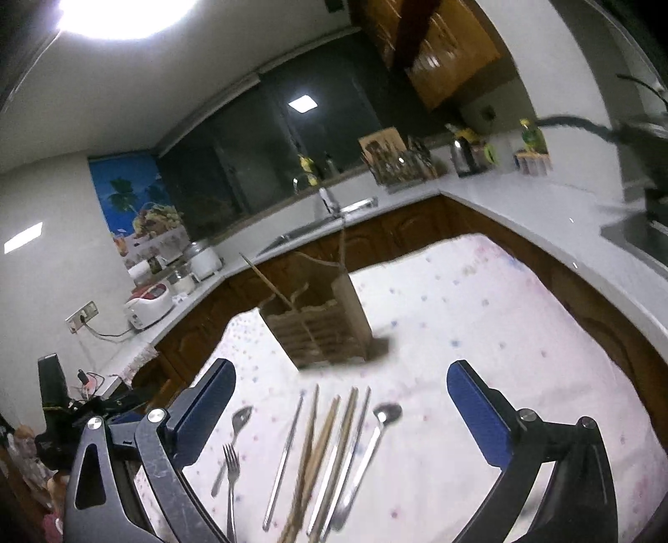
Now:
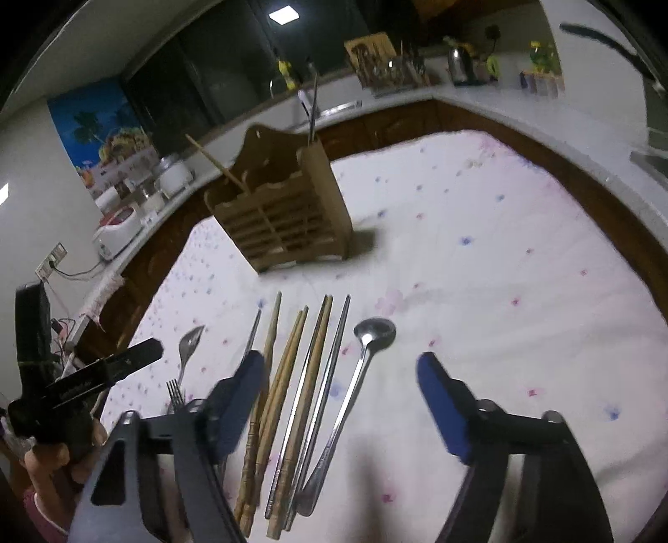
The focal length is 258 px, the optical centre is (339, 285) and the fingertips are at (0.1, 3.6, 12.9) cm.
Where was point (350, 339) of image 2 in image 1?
[370, 417]
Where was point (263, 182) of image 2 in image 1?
[307, 305]
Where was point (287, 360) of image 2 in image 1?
[325, 432]
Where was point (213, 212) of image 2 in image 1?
[263, 319]
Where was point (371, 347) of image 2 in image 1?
[385, 422]
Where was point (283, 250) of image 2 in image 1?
[319, 353]
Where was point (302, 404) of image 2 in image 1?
[336, 460]
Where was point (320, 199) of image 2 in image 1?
[348, 318]
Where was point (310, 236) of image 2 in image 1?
[341, 344]
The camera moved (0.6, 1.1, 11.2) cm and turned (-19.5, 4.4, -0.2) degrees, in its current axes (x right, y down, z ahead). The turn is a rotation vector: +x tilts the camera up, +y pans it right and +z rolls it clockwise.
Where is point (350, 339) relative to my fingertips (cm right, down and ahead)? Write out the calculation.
Same point in image 1: (370, 417)
Lens distortion: too large to triangulate
Depth ≈ 22.8 cm
Right of the camera = (x − centre x) × depth / focal length = (350 − 339) × 22.8 / 258 = 1.0 cm
Down from the camera = (y − centre y) × depth / focal length = (339 − 285) × 22.8 / 258 = 4.8 cm
Offset = (right, down, depth) − fingertips = (1.0, 4.8, 22.8) − (0.1, 3.6, 12.9) = (0.9, 1.2, 9.9) cm
Would closing now pinch that exact spot? no
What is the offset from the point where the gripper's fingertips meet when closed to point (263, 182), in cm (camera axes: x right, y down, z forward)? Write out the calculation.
Same point in image 1: (307, 305)
Lens distortion: too large to triangulate
Depth ≈ 27.9 cm
Right of the camera ≈ -9.0 cm
Down from the camera ≈ -12.2 cm
Offset = (right, down, depth) − fingertips = (-9.0, -12.2, 27.9) − (0.1, 3.6, 12.9) = (-9.1, -15.8, 15.0) cm
Would closing now pinch that exact spot? no
